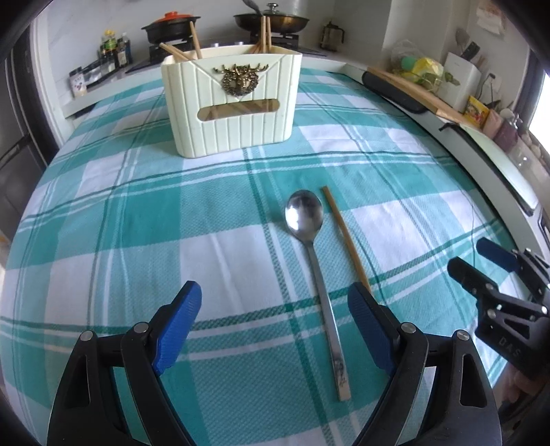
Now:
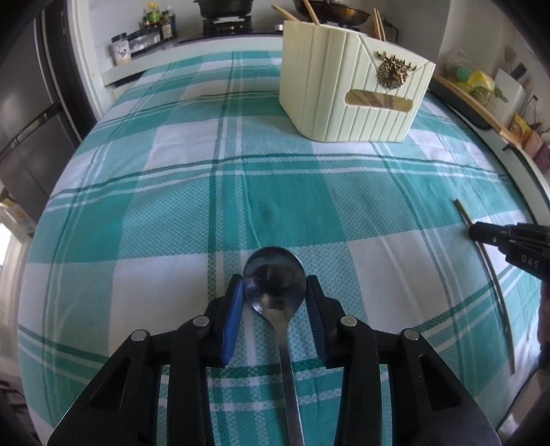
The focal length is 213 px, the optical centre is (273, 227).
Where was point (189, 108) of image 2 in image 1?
[112, 143]
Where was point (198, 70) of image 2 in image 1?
[134, 101]
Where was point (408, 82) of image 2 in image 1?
[264, 83]
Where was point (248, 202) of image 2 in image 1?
[123, 216]
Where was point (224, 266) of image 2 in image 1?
[100, 260]
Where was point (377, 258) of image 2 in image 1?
[202, 252]
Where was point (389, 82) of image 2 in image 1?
[238, 90]
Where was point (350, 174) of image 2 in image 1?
[205, 183]
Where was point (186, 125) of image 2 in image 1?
[105, 159]
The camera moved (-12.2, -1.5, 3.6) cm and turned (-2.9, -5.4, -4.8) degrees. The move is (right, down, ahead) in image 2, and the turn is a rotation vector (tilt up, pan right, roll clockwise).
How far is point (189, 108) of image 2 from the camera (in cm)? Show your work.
In image 1: (112, 143)
Lens distortion: too large to triangulate
Depth by eye: about 25.4 cm
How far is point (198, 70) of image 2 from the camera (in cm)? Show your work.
In image 1: (134, 101)
Lens distortion: too large to triangulate
Depth by eye: about 37.0 cm
